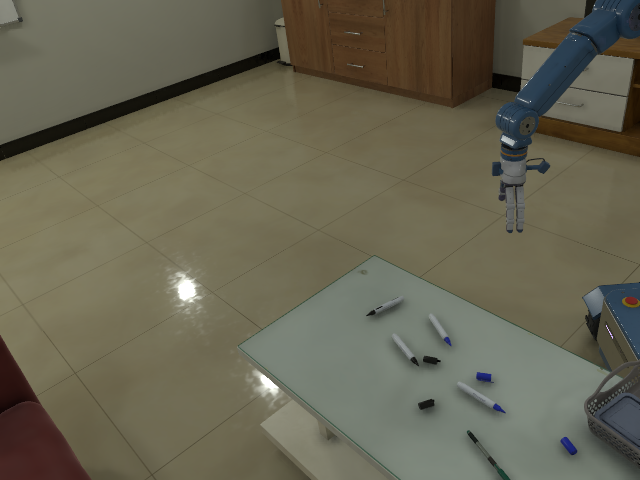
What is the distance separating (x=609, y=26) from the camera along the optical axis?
1.20 meters

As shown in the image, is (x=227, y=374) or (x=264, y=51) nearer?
(x=227, y=374)

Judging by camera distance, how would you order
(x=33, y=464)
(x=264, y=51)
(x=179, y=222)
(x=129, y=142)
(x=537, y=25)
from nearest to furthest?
1. (x=33, y=464)
2. (x=179, y=222)
3. (x=537, y=25)
4. (x=129, y=142)
5. (x=264, y=51)

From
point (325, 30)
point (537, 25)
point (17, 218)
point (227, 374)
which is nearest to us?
point (227, 374)

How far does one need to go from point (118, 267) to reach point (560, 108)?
8.183 feet

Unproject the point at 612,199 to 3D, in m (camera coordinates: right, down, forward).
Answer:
(1.360, -0.188, 2.635)

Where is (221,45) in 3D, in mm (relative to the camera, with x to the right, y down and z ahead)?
(-846, -1670, 4866)

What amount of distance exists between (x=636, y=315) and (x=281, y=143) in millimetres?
2474

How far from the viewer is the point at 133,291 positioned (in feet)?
8.19

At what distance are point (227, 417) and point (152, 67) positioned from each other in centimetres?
347.4

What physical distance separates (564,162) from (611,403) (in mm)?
2086

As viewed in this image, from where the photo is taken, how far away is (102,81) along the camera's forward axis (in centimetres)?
430.3

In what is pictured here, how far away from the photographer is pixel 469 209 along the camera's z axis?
8.911ft

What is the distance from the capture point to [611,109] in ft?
9.67

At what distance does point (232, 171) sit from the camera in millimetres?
3394

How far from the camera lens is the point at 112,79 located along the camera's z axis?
4348 mm

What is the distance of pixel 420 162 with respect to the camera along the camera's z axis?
318.8 cm

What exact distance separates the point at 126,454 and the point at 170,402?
219 mm

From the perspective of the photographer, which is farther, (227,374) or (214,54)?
(214,54)

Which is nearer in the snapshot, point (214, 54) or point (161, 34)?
point (161, 34)

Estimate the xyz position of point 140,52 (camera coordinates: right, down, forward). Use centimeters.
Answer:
(-140.0, -146.2, 442.0)

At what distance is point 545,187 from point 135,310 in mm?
2012

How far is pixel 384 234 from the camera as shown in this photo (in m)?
2.63
